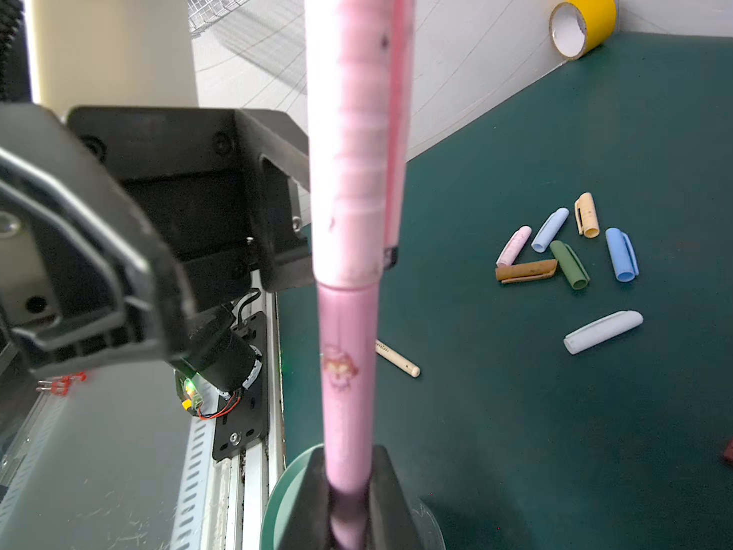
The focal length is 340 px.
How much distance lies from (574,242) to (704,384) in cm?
15.9

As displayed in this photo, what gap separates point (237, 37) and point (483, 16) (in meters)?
0.409

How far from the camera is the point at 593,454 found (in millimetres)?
245

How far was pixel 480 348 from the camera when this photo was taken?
33.3 cm

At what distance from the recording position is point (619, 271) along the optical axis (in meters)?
0.312

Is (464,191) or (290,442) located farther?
(464,191)

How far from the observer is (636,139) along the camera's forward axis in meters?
0.424

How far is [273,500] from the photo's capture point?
20.1 cm

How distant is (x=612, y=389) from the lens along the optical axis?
26.6 cm

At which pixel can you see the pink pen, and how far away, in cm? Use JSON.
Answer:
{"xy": [346, 348], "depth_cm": 6.4}

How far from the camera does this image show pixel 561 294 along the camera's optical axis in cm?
33.4

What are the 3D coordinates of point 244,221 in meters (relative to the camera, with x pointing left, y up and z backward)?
(0.052, 0.021, -0.141)

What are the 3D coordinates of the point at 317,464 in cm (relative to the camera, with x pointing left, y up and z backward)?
(1.2, -4.4, -8.2)

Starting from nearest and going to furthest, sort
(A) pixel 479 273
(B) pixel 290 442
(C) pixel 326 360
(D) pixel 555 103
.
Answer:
(C) pixel 326 360, (B) pixel 290 442, (A) pixel 479 273, (D) pixel 555 103

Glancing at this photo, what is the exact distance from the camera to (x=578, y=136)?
47.5 cm

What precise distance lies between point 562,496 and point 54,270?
29.9cm

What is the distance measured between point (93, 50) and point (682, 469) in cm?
35.5

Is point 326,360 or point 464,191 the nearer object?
point 326,360
